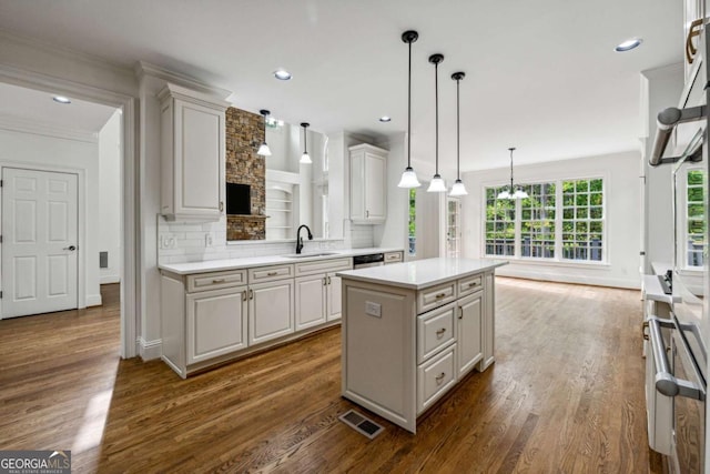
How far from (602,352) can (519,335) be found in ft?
2.42

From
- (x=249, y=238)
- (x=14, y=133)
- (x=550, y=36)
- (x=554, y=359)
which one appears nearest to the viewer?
(x=550, y=36)

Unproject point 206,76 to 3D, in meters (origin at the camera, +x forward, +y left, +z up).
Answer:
(3.01, 1.38, 1.50)

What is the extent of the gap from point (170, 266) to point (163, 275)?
0.76 feet

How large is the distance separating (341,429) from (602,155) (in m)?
7.35

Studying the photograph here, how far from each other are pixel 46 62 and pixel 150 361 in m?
2.57

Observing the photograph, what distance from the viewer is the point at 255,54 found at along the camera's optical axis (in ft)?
8.80

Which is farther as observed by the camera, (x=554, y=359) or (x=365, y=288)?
(x=554, y=359)

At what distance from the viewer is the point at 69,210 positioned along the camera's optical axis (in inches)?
180

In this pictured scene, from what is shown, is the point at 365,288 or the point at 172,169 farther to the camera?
the point at 172,169

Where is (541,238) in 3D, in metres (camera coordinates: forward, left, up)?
(7.34, -4.24, -0.03)

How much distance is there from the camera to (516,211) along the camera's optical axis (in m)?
7.66

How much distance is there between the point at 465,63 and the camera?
2.84 meters

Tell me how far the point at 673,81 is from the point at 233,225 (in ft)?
20.1

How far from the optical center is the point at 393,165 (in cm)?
496

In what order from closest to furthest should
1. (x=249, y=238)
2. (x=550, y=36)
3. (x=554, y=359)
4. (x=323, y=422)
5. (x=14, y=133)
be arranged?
(x=323, y=422) → (x=550, y=36) → (x=554, y=359) → (x=14, y=133) → (x=249, y=238)

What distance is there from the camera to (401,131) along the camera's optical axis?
15.8 feet

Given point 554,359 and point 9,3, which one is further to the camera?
point 554,359

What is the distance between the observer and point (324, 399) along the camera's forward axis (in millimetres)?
2291

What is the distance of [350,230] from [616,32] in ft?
11.2

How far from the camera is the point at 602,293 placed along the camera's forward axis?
5.85 meters

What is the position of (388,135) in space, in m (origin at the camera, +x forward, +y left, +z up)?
(4.97, -0.52, 1.55)

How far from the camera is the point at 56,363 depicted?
9.35ft
